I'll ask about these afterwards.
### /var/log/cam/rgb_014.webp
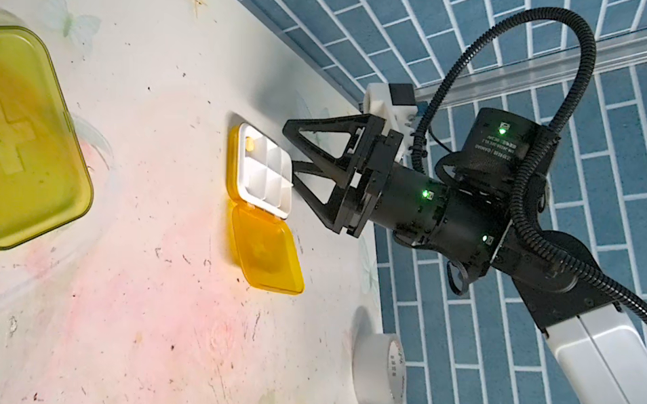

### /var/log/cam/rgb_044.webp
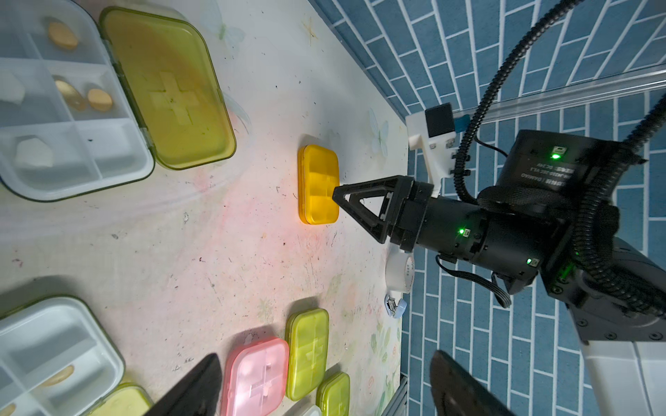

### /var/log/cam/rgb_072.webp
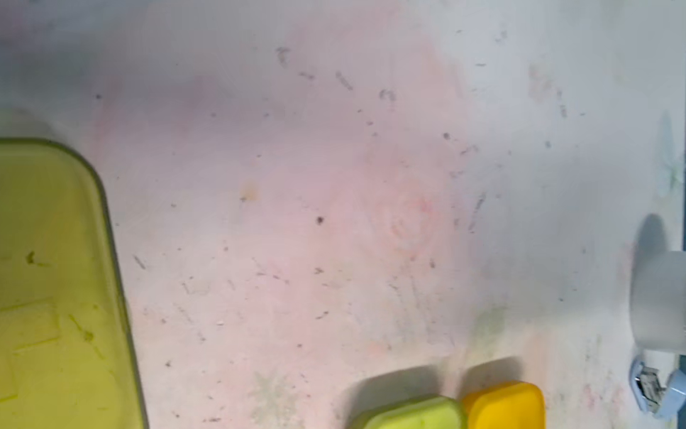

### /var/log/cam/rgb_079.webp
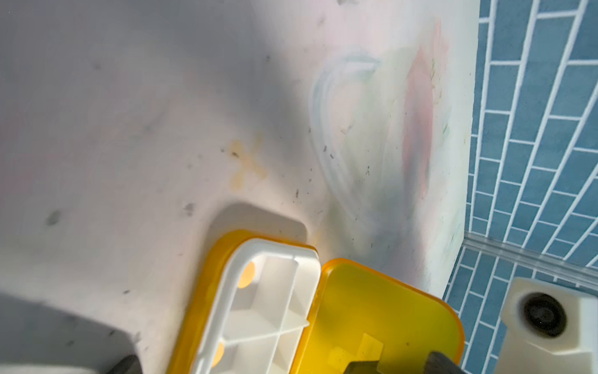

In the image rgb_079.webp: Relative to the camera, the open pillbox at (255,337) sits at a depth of 4.5 inches.
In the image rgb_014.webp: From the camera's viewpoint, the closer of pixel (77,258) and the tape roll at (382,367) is pixel (77,258).
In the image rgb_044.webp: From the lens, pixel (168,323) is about 7.4 inches away.
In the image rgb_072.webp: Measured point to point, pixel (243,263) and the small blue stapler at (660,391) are 17.0 inches apart.
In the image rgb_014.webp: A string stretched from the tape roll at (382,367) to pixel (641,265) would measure 15.2 inches.
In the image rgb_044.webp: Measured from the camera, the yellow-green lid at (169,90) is 7.2 inches away.
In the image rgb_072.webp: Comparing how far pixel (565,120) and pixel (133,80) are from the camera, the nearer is pixel (133,80).
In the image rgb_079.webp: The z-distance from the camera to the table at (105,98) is 2.8 inches.
